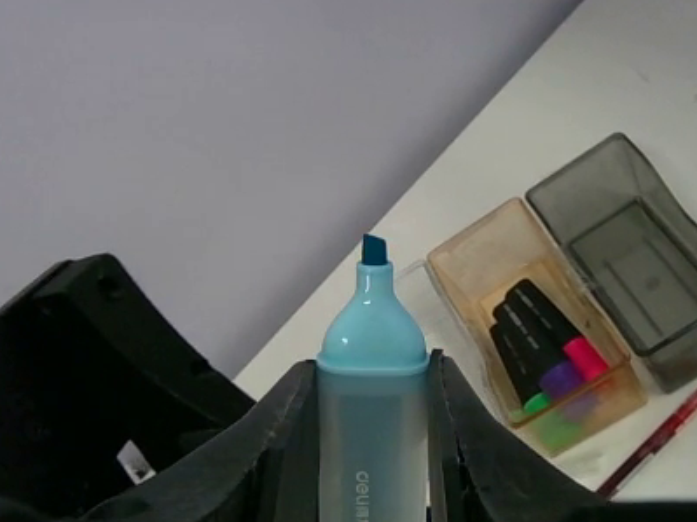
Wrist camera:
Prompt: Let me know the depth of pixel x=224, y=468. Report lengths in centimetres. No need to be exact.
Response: 9 centimetres.

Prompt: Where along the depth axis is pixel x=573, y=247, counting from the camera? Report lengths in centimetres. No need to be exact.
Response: 51 centimetres.

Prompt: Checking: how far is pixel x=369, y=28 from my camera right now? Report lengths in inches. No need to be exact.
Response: 23 inches.

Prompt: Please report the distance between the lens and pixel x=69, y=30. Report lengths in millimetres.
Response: 481 millimetres.

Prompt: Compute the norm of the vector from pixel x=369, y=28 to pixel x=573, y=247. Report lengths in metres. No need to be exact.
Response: 0.25 metres.

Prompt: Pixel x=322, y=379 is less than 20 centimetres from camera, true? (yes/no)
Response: Yes.

